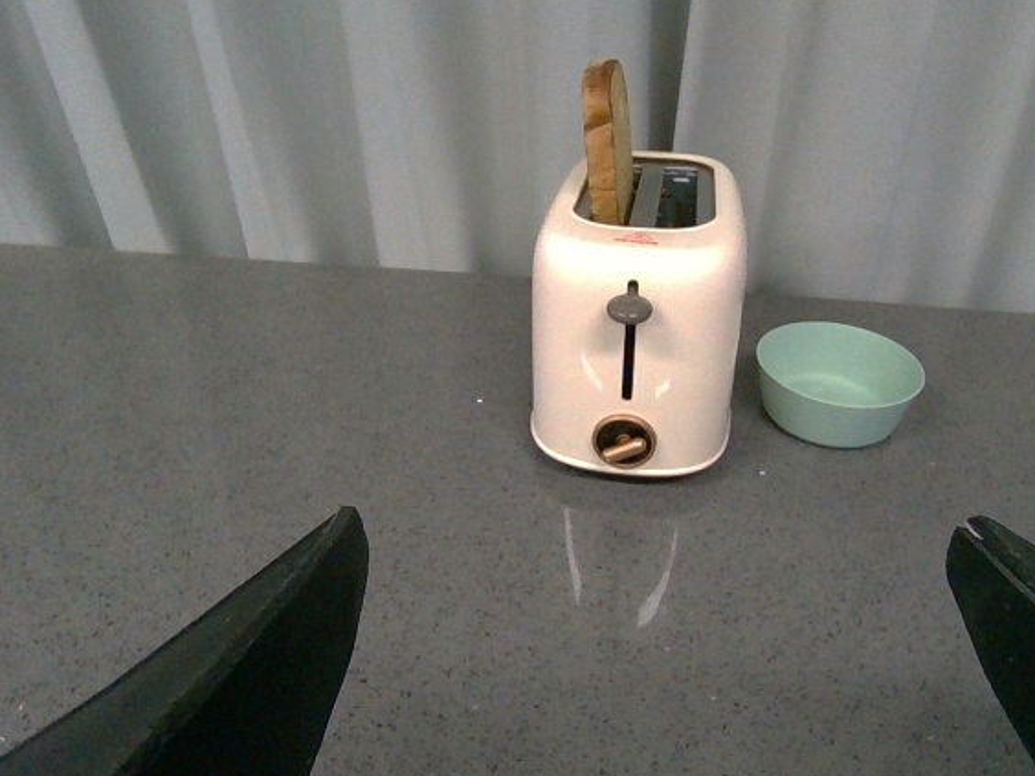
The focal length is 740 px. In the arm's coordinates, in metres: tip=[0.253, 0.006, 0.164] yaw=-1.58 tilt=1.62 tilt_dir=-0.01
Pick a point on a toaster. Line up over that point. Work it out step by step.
Toaster: at (637, 299)
Going straight down, the gripper lands: below the picture
Gap right in the picture ≈ 0.020 m
Gap up in the picture ≈ 0.283 m
Picture right, in the arm's axes = (cos(yaw), sin(yaw)) = (cos(-1.58), sin(-1.58)) = (-0.009, -1.000)
Picture up, in the arm's axes = (-sin(yaw), cos(yaw)) = (1.000, -0.009)
Move = gap right × picture right + gap up × picture up = 0.020 × (-0.009, -1.000) + 0.283 × (1.000, -0.009) = (0.283, -0.023) m
Goal = tip + move = (0.253, 0.006) + (0.283, -0.023) = (0.536, -0.017) m
Distance to move = √(0.283² + (-0.023)²) = 0.284 m
Lined up already (within 0.02 m)? 0.284 ≥ 0.02, so no
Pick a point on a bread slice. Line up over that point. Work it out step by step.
Bread slice: at (606, 90)
Going straight down, the gripper lands: below the picture
Gap right in the picture ≈ 0.002 m
Gap up in the picture ≈ 0.385 m
Picture right, in the arm's axes = (cos(yaw), sin(yaw)) = (cos(-1.58), sin(-1.58)) = (-0.009, -1.000)
Picture up, in the arm's axes = (-sin(yaw), cos(yaw)) = (1.000, -0.009)
Move = gap right × picture right + gap up × picture up = 0.002 × (-0.009, -1.000) + 0.385 × (1.000, -0.009) = (0.385, -0.005) m
Goal = tip + move = (0.253, 0.006) + (0.385, -0.005) = (0.638, 0.001) m
Distance to move = √(0.385² + (-0.005)²) = 0.385 m
Lined up already (within 0.02 m)? 0.385 ≥ 0.02, so no
